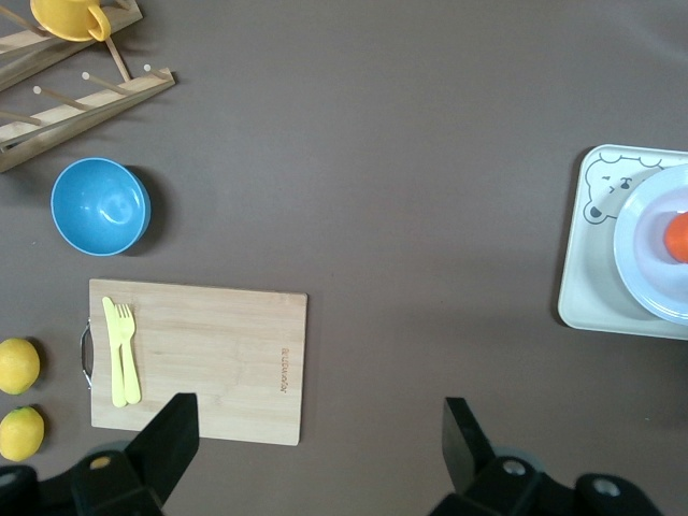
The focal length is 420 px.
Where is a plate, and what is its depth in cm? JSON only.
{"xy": [656, 278], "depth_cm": 60.2}
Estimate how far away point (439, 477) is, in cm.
65.4
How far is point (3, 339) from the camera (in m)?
0.66
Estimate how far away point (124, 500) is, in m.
0.08
